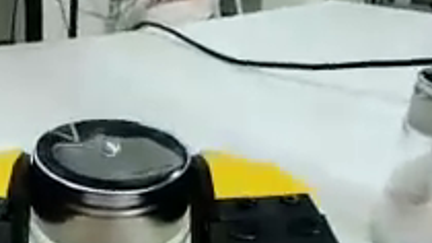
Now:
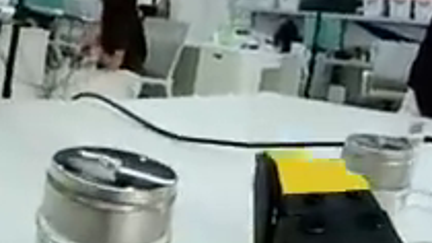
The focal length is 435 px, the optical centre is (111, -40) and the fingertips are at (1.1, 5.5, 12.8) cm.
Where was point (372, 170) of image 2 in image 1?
out of view
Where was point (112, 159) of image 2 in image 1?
[117, 145]
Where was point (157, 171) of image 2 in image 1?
[164, 157]
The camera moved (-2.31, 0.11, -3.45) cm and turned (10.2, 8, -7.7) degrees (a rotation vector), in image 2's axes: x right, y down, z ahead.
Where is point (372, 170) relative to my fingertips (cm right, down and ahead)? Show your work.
Same point in image 1: out of view, so can't triangulate
Estimated depth ≈ 16.9 cm
Right of the camera ≈ 13.0 cm
Down from the camera ≈ 10.4 cm
Offset = (right, down, depth) − fingertips = (13.0, 10.4, 16.9) − (1.1, 5.5, 12.8) = (11.9, 4.9, 4.1) cm
Between the fingers? no
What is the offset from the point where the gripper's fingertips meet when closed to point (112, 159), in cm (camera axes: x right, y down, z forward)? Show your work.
Same point in image 1: (117, 145)
Lens distortion: large, but it mostly cancels out here
Without the rotation = (117, 145) rotated by (-10.2, -8, 7.7) degrees = (20, 243)
Parallax in x = 20 − 112 = -92 px
Pixels from centre = 20 − 111 = -91 px
Depth = (focal length × move right − pixels from centre × move ahead) ÷ parallax = (435 × (-2.31) − (-91) × (-3.45)) ÷ (-92) = (-1004.85 − 313.95) ÷ (-92) = -1318.8 ÷ (-92) = 14.3 cm
Right of the camera ≈ 0.0 cm
Down from the camera ≈ 7.0 cm
Offset = (right, down, depth) − fingertips = (0.0, 7.0, 14.3) − (1.1, 5.5, 12.8) = (-1.1, 1.5, 1.5) cm
Between the fingers? maybe
